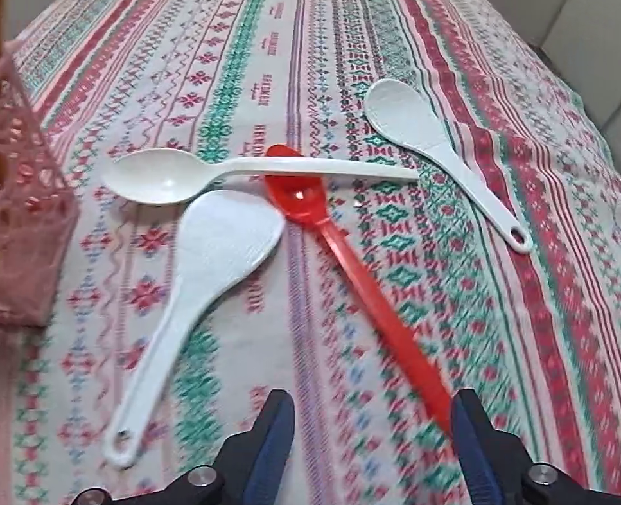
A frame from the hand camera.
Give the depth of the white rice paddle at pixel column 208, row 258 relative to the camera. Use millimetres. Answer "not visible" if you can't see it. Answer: 168 mm
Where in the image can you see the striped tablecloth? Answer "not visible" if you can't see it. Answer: column 548, row 277
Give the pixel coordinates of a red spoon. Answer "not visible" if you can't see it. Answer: column 362, row 277
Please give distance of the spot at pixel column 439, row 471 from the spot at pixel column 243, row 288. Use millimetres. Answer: 113 mm
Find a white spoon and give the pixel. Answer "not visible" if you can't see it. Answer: column 176, row 178
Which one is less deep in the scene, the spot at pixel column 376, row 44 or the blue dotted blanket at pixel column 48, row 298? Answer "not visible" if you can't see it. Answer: not visible
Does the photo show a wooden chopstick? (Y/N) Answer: N
